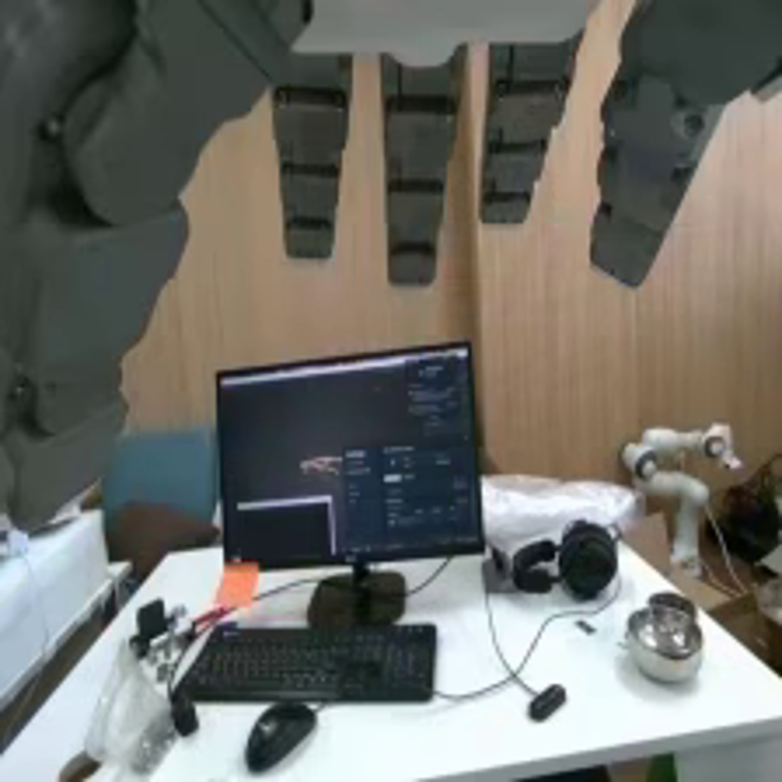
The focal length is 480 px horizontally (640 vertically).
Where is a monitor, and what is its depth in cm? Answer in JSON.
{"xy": [357, 462], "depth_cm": 98.9}
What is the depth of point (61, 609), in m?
1.050
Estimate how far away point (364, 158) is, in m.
2.677
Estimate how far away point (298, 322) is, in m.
2.690
